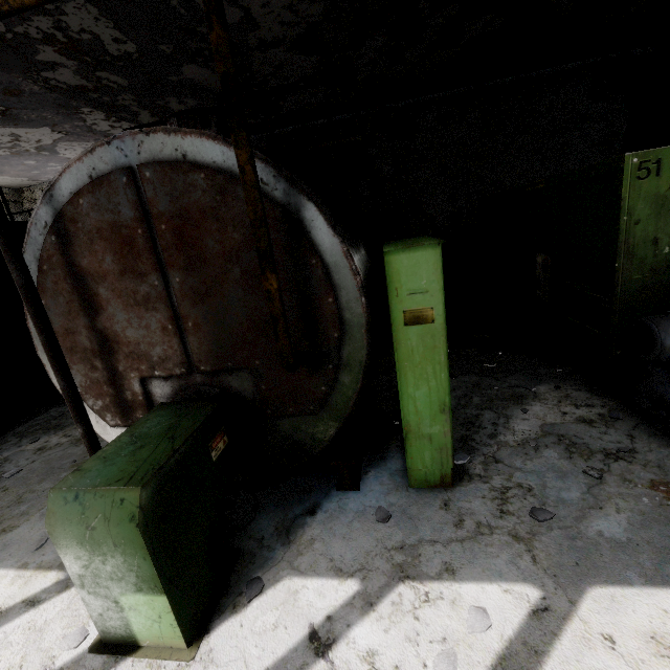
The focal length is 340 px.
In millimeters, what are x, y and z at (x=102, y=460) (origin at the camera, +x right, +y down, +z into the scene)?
(-1736, 932, 2496)

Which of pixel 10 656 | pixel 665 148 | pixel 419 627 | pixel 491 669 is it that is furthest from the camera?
pixel 665 148

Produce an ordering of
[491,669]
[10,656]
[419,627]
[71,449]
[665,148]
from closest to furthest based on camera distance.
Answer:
1. [491,669]
2. [419,627]
3. [10,656]
4. [665,148]
5. [71,449]

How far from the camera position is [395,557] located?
111 inches

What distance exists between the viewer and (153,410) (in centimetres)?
319

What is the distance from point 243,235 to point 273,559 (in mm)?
2867

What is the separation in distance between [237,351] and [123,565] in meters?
1.78

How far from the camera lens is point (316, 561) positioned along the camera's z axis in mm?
2887

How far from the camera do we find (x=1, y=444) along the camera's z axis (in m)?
6.00

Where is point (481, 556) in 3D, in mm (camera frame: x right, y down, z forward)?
(1181, 1790, 2709)

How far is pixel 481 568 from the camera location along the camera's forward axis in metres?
2.62

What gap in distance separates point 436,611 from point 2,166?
18.4 m

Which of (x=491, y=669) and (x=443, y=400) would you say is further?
(x=443, y=400)

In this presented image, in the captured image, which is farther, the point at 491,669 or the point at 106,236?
the point at 106,236

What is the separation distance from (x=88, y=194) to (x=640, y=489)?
567 cm

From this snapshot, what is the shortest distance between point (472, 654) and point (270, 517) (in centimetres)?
202

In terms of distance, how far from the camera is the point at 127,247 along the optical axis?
10.1ft

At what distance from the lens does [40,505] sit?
4195mm

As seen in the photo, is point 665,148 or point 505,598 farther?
point 665,148

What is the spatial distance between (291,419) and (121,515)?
5.37 feet

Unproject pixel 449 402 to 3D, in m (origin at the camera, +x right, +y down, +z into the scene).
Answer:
(1.08, 0.64, 3.17)

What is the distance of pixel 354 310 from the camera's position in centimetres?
301

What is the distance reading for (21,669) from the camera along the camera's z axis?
7.98 feet
